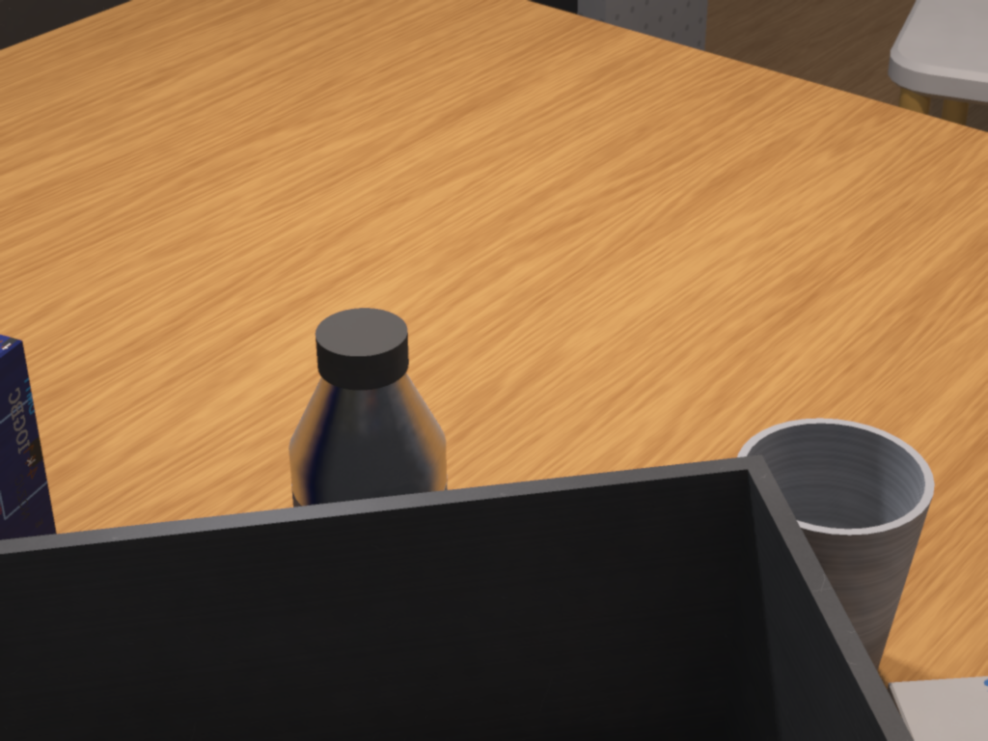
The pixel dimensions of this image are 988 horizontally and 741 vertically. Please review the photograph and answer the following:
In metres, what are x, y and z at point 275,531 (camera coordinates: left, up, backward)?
(0.066, -0.048, -0.530)

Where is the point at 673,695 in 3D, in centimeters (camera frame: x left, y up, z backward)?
(-6.1, -11.0, -59.8)

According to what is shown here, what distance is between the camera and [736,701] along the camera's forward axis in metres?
0.591

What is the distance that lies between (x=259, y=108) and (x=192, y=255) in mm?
183

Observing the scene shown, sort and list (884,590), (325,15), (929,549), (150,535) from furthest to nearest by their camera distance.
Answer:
1. (325,15)
2. (929,549)
3. (884,590)
4. (150,535)

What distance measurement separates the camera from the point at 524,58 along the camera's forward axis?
113.2 centimetres

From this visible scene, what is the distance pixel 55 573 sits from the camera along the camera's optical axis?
0.524 m

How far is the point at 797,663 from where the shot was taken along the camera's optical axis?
52.0 centimetres

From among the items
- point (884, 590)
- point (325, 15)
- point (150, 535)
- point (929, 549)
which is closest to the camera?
point (150, 535)

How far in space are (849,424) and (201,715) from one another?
0.247 metres

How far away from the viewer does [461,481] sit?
748 millimetres

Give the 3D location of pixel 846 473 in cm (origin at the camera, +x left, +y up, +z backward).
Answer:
(-12.7, -3.7, -63.3)

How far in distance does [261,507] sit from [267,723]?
6.84 inches

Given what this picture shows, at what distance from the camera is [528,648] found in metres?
0.574

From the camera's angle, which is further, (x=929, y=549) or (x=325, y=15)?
(x=325, y=15)

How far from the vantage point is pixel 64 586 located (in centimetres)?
52.7

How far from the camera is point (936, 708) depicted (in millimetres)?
596

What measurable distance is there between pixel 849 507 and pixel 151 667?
256mm

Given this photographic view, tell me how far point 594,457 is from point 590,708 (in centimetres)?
18.5

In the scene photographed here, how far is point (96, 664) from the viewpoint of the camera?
1.789ft

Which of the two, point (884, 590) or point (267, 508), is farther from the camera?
point (267, 508)

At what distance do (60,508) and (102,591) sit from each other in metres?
0.212
